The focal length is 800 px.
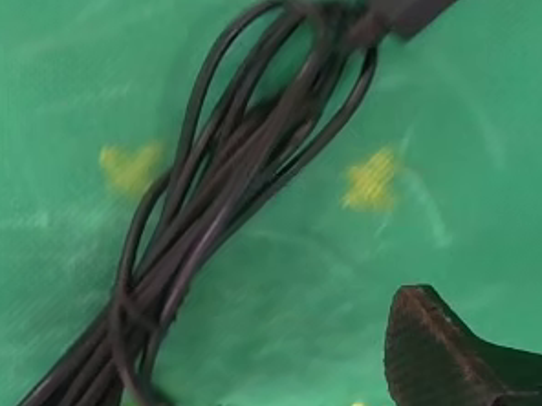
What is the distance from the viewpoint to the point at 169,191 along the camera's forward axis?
0.583 ft

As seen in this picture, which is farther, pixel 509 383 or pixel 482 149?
pixel 482 149

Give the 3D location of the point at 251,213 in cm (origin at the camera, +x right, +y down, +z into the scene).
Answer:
(-0.5, 0.2, 18.6)

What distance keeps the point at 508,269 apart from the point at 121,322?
3.73 inches

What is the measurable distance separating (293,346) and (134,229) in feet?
0.16

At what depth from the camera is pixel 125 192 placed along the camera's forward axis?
0.589ft

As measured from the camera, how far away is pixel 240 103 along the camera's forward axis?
0.18m

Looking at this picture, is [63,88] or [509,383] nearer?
[509,383]

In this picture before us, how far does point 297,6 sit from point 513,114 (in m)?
0.06

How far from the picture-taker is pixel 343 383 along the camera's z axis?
0.642 ft

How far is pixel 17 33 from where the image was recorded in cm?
17.2

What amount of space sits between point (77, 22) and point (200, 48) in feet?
0.09

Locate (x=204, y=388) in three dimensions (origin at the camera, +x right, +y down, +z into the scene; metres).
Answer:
(-0.016, 0.043, 0.186)

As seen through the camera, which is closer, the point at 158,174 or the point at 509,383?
the point at 509,383

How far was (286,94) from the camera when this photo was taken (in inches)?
7.28

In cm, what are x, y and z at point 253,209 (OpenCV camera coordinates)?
(-0.5, 0.2, 18.6)

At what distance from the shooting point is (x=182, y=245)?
6.92 inches

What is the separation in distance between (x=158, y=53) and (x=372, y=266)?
0.07 metres

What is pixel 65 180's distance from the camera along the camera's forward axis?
0.17 meters

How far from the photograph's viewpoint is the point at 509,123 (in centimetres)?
20.6

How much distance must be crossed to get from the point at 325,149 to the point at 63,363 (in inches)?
3.05
